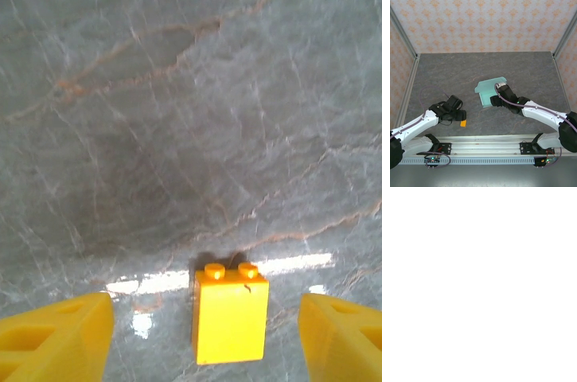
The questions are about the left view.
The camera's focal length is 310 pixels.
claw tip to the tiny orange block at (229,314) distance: 5.1 cm
